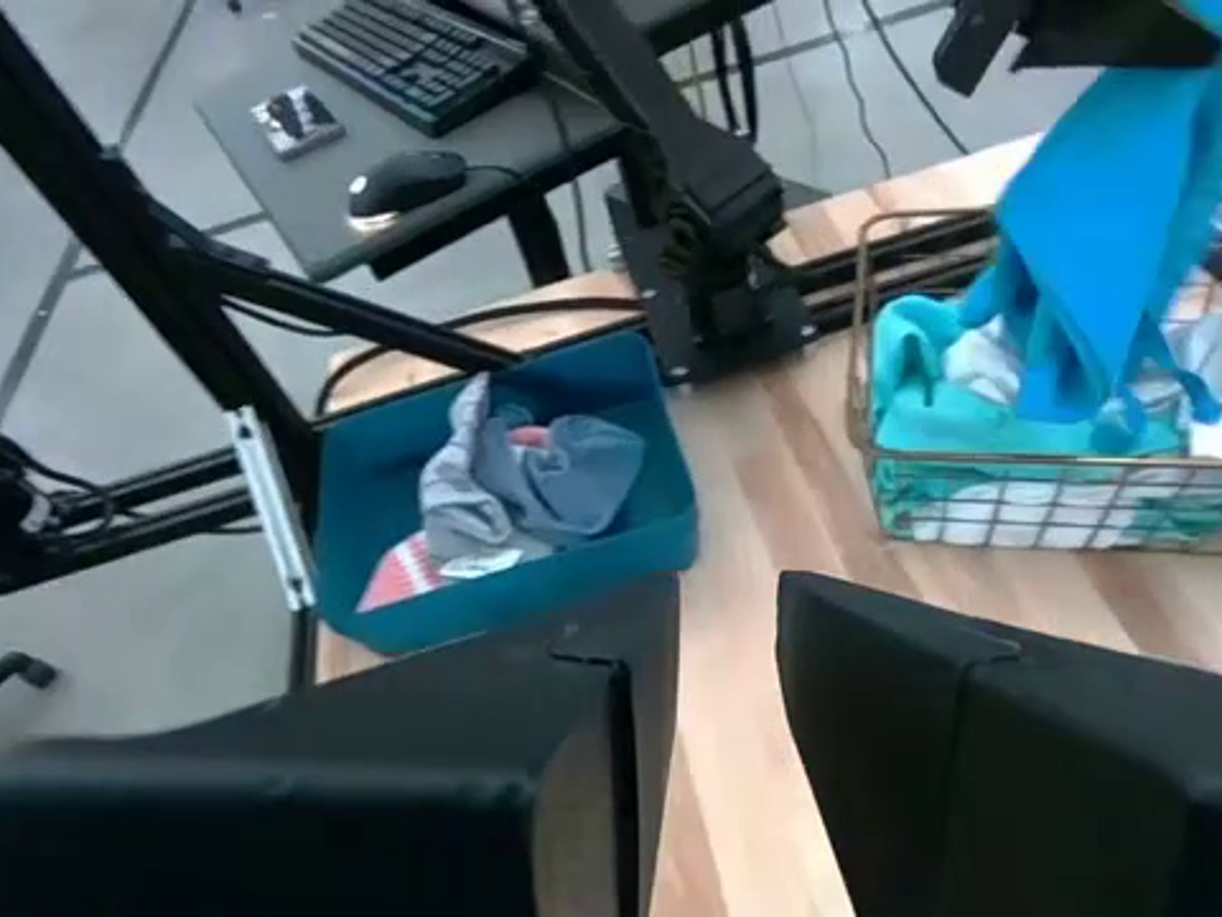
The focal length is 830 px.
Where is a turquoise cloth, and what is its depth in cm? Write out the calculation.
Location: (1103, 212)
Edge pixels: (1019, 174), (1209, 231)
Span in pixels = √((1209 − 1019)² + (231 − 174)²) = 198 px
Physical span ≈ 9.5 cm
Distance from the camera = focal length × physical span ÷ span in pixels = 830 × 9.5 ÷ 198 = 39.8 cm
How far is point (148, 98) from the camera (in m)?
3.854
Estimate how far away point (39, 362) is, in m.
2.567
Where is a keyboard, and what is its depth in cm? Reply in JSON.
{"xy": [431, 64], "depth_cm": 98.0}
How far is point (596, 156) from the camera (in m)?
0.887
